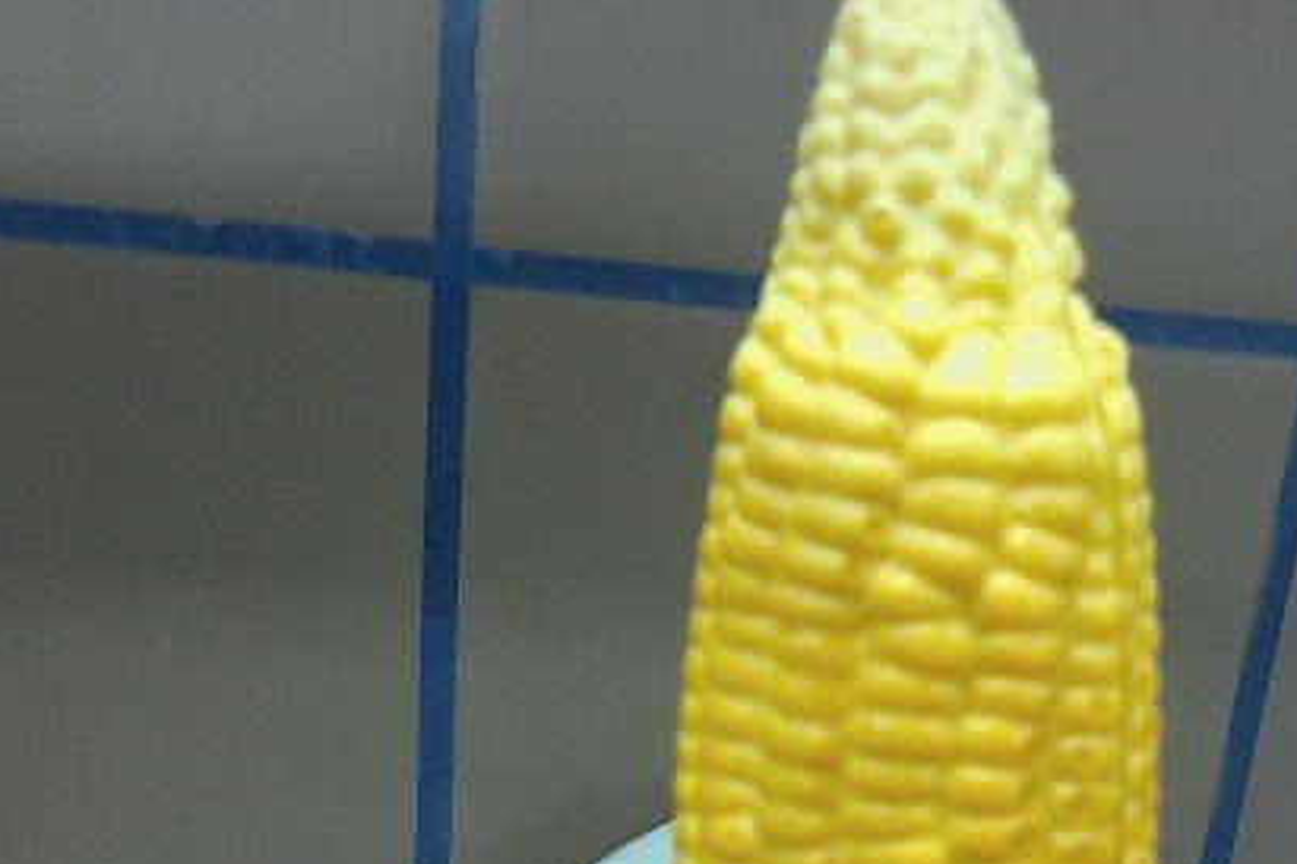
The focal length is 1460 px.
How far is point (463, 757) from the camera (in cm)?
41.7
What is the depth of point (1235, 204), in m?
0.39
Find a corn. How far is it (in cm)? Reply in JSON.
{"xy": [915, 792], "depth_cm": 12.5}
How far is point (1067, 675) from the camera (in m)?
0.12
